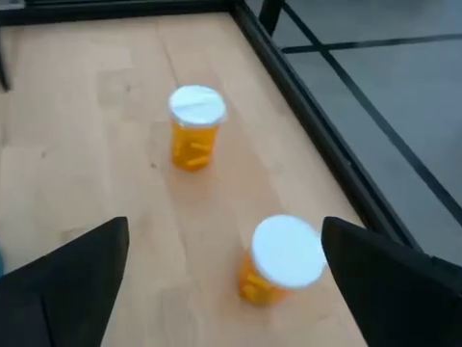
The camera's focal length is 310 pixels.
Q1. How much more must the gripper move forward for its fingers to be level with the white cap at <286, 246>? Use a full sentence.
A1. Along the tool axis, the white cap at <286, 246> sits beyond the tool tip by 6.3 cm.

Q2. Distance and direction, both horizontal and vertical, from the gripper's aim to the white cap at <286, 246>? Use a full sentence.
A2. The in-plane displacement between the gripper axis and the white cap at <286, 246> amounts to 4.4 cm to the right and 4.9 cm down.

